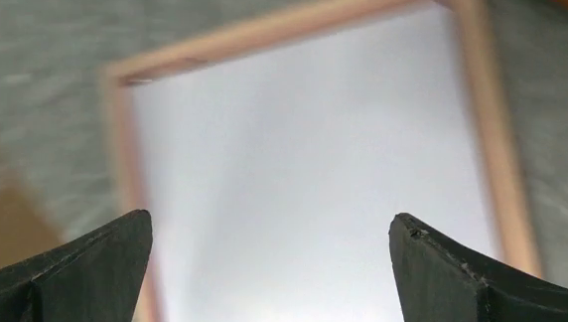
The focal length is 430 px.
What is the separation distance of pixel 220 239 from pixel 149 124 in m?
0.131

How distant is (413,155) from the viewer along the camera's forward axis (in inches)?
13.65

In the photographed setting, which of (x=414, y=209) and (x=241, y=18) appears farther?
(x=241, y=18)

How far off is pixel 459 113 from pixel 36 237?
32.6cm

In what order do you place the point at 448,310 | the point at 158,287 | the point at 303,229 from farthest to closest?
the point at 158,287 → the point at 303,229 → the point at 448,310

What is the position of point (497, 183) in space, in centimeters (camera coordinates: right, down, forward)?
(16.4, 1.7, 32.8)

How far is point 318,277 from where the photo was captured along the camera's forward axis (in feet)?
1.195

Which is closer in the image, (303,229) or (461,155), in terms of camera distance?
(461,155)

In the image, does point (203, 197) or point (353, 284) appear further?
point (203, 197)

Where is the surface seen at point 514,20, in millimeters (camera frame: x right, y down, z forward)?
(178, -108, 329)

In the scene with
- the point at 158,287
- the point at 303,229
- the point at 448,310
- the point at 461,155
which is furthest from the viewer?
the point at 158,287

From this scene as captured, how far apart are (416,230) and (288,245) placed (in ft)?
0.853

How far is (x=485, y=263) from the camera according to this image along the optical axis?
0.311 ft

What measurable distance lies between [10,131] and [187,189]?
222mm

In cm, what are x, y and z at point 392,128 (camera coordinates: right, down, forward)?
(8.9, -2.6, 35.2)

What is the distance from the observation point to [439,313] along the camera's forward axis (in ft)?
0.327

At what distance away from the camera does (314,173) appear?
0.369 m

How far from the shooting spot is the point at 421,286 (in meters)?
0.113

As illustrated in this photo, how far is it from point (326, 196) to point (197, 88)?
15.7cm

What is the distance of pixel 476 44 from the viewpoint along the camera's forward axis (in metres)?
0.327

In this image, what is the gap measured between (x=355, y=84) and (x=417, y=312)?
0.879ft

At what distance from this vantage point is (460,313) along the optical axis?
0.088 metres

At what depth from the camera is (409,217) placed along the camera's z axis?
13.4 centimetres
